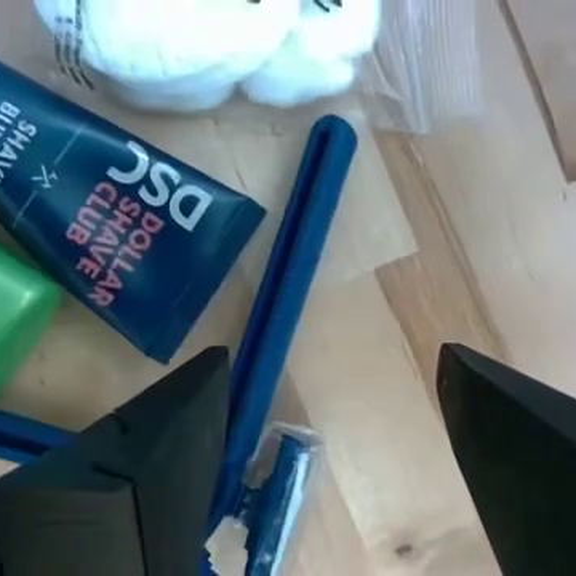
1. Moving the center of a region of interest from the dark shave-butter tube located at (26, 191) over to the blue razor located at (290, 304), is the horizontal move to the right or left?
Right.
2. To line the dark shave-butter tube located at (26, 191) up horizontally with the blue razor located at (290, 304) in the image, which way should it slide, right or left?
Right.
